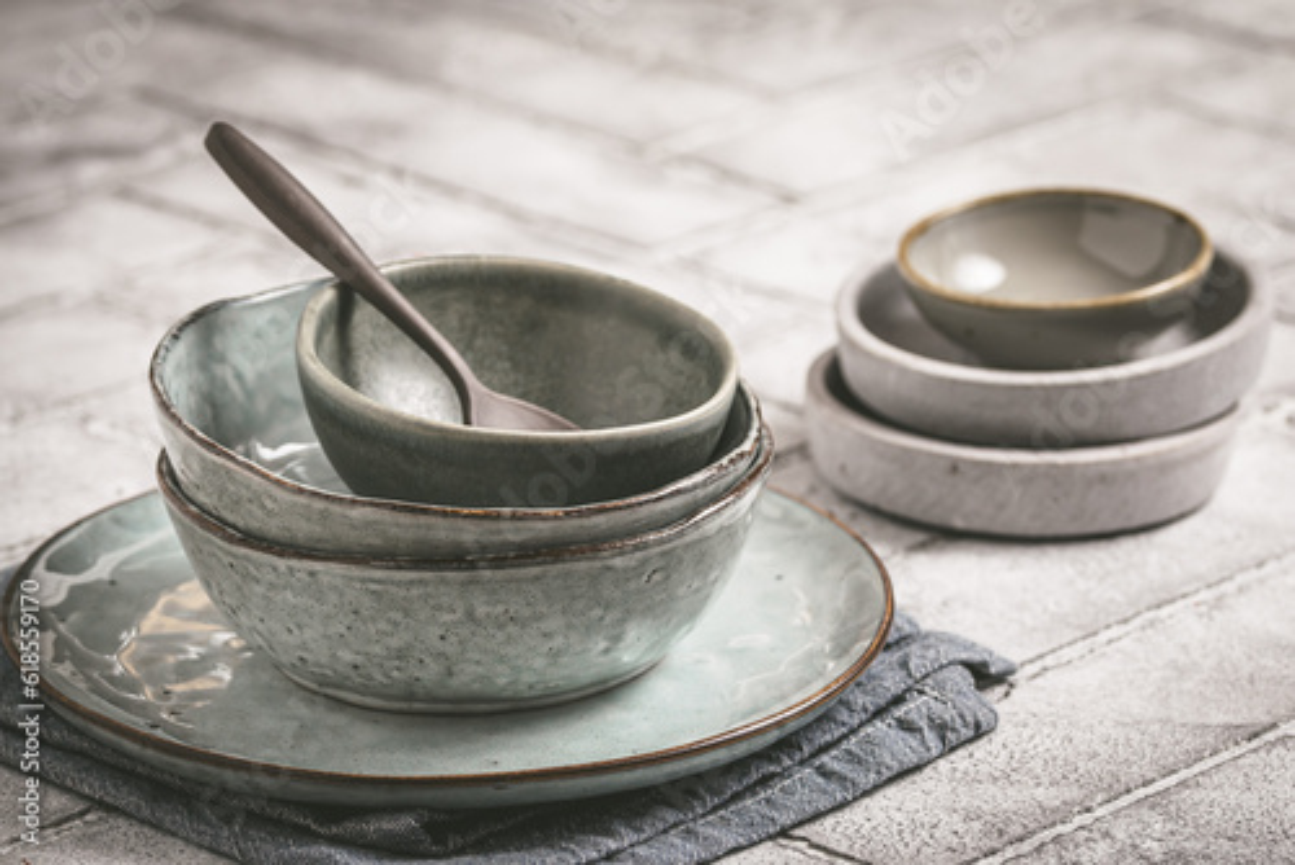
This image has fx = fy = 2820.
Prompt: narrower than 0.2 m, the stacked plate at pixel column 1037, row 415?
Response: Yes.

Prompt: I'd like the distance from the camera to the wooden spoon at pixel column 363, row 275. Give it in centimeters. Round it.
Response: Roughly 74 cm.

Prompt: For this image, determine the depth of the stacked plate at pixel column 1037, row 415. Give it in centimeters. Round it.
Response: Close to 86 cm.

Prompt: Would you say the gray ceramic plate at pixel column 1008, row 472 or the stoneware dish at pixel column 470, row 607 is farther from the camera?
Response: It would be the gray ceramic plate.

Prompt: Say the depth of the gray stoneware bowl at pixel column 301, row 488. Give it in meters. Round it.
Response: 0.67 m from the camera.

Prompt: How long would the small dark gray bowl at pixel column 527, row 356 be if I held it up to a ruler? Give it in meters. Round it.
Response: That's around 0.12 m.

